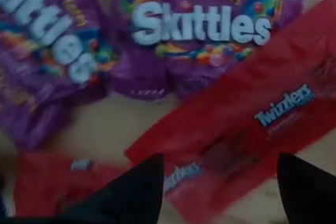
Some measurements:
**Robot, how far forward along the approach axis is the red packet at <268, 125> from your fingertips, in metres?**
0.006

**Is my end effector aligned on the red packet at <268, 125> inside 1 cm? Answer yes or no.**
No.

